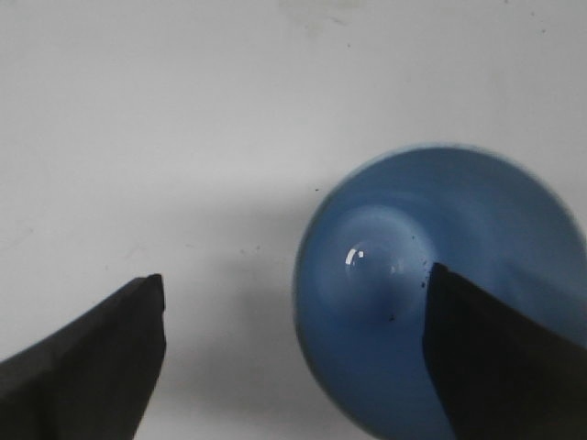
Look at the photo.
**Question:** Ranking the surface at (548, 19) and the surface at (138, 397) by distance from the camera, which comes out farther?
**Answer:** The surface at (548, 19) is further.

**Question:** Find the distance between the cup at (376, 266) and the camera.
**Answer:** Estimated at 191 millimetres.

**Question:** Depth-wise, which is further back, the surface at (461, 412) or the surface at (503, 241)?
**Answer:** My answer is the surface at (503, 241).

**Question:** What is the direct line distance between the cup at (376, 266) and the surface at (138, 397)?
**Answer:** roughly 118 millimetres

